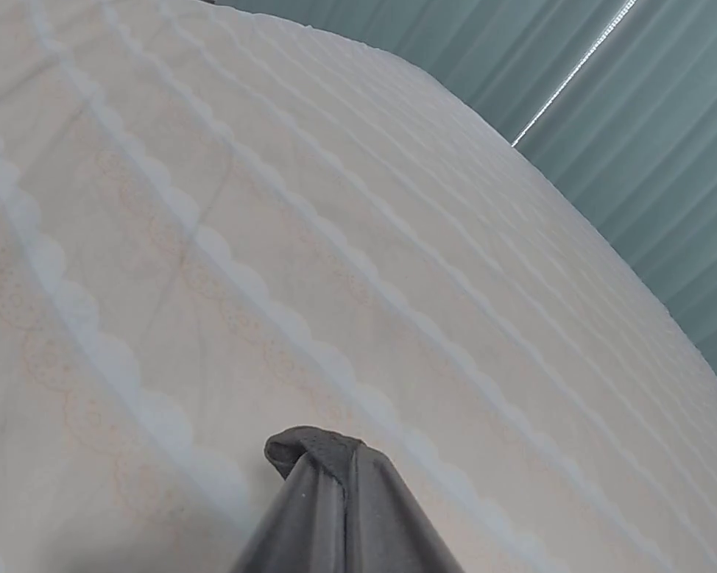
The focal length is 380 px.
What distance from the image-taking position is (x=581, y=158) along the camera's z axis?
1.125 m

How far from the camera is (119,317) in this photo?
13.4 centimetres

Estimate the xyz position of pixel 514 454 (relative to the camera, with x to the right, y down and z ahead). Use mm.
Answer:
(92, 99, 208)

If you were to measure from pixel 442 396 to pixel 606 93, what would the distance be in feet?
4.195

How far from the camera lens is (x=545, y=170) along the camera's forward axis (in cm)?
120.2

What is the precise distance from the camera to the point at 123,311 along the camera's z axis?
0.136 metres

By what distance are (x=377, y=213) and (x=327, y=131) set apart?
0.368 ft

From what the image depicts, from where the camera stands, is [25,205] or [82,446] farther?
[25,205]

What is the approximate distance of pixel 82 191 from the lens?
15.5 centimetres

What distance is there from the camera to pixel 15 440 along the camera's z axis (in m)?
0.088

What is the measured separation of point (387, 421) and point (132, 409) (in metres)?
0.110

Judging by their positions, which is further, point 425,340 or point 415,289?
point 415,289

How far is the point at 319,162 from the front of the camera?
11.60 inches

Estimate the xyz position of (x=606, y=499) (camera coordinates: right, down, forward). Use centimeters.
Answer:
(17.8, 15.5, 22.8)

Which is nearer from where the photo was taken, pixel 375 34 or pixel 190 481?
pixel 190 481

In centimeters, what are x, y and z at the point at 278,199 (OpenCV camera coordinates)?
(-5.1, -5.5, 23.5)

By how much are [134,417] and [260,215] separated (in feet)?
0.444

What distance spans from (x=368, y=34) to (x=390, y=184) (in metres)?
1.328

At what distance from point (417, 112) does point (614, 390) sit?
1.625 ft

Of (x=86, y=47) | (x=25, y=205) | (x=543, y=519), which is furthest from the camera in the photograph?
(x=86, y=47)

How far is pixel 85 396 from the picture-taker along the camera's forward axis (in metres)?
0.110

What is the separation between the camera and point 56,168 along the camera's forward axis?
0.499 feet

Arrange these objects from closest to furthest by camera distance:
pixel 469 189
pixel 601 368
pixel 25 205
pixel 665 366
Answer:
pixel 25 205, pixel 601 368, pixel 469 189, pixel 665 366
